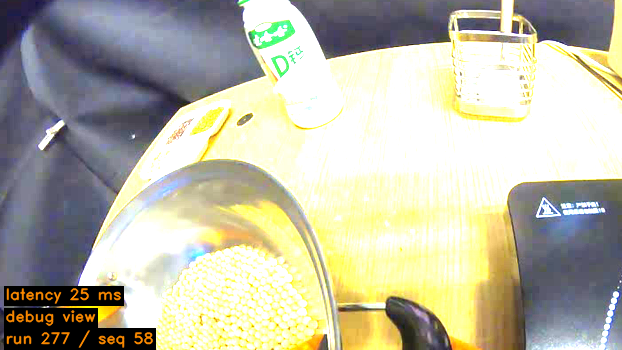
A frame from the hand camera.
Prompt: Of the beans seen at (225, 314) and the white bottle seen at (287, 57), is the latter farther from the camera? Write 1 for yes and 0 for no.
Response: 1

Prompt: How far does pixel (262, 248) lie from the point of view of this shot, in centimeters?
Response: about 20.9 centimeters

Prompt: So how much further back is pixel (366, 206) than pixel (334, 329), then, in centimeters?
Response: about 12.4 centimeters

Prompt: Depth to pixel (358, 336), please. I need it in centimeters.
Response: about 15.3 centimeters

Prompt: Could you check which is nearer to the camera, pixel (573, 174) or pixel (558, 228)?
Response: pixel (558, 228)

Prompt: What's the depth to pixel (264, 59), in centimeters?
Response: about 26.9 centimeters

